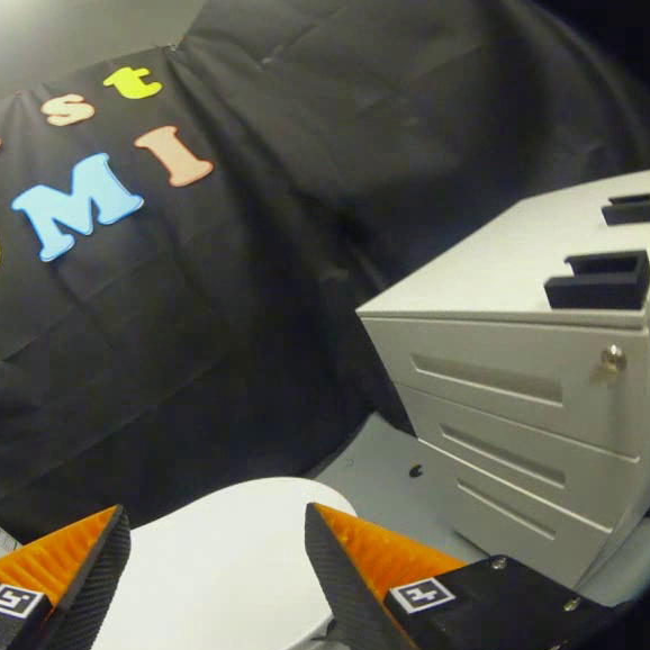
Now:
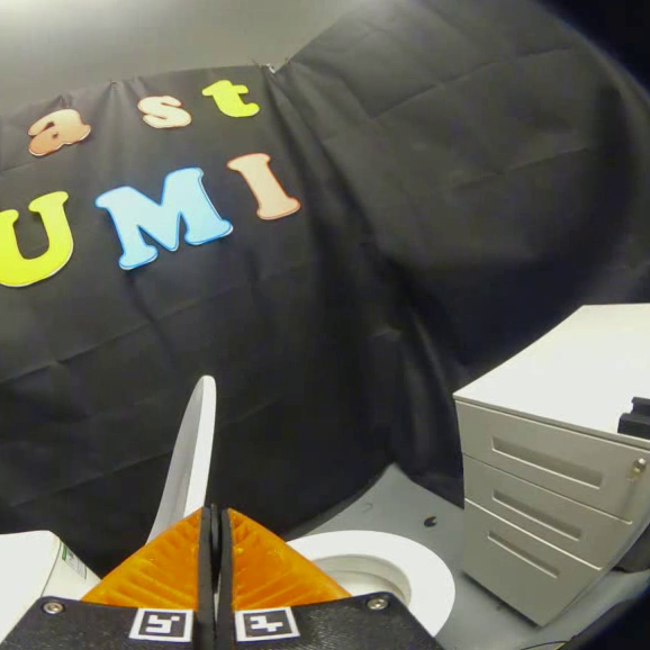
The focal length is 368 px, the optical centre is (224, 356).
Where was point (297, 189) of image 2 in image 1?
[208, 151]
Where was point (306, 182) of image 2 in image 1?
[218, 143]
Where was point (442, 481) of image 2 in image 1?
hidden
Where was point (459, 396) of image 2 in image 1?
[362, 311]
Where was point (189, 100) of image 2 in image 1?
[91, 93]
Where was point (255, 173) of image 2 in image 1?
[163, 145]
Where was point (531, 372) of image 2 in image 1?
[449, 268]
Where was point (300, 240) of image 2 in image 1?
[218, 198]
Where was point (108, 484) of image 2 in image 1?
[73, 471]
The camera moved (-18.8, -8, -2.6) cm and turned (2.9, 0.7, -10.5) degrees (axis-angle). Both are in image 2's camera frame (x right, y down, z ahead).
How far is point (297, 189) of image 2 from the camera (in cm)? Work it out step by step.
Same point in image 1: (208, 151)
Lens distortion: too large to triangulate
Estimated depth ≈ 116.4 cm
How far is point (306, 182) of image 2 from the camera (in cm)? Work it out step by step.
Same point in image 1: (218, 143)
Lens distortion: too large to triangulate
Estimated depth ≈ 116.5 cm
